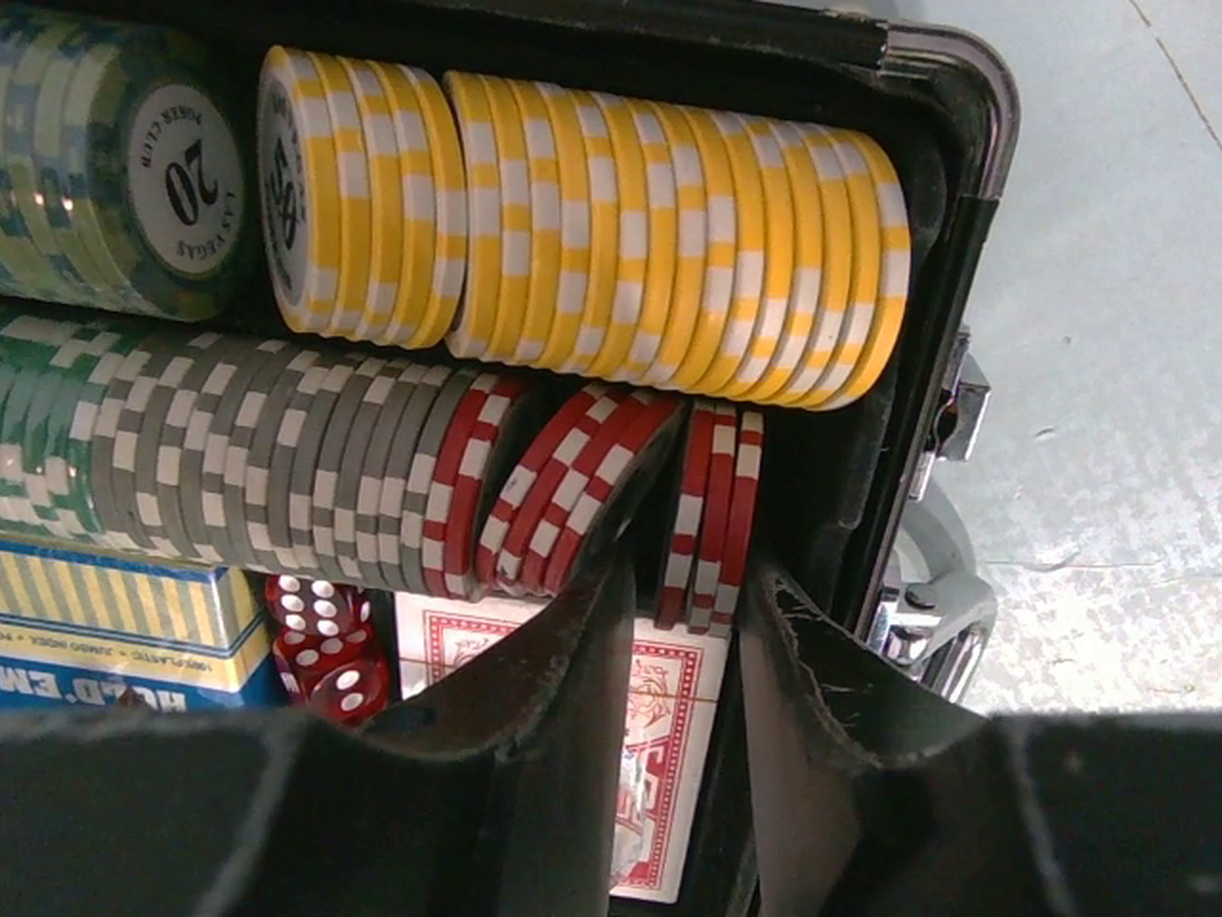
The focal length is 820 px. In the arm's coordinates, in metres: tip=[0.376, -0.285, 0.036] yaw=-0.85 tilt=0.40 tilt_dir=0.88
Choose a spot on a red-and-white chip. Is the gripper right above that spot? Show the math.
Red-and-white chip: at (747, 457)
Spot straight below the gripper: (675, 557)
Offset right in the picture ≈ 0.011 m
Offset up in the picture ≈ 0.028 m
Picture right, in the arm's axes = (cos(yaw), sin(yaw)) = (cos(-0.85), sin(-0.85)) = (0.660, -0.751)
Picture up, in the arm's axes = (-sin(yaw), cos(yaw)) = (0.751, 0.660)
Move = offset right × picture right + offset up × picture up = 0.011 × (0.660, -0.751) + 0.028 × (0.751, 0.660) = (0.028, 0.010) m
Goal = tip + move = (0.376, -0.285) + (0.028, 0.010) = (0.404, -0.275) m
Distance to move = √(0.028² + 0.010²) = 0.030 m
Lined up (within 0.02 m)? 0.030 ≥ 0.02, so no
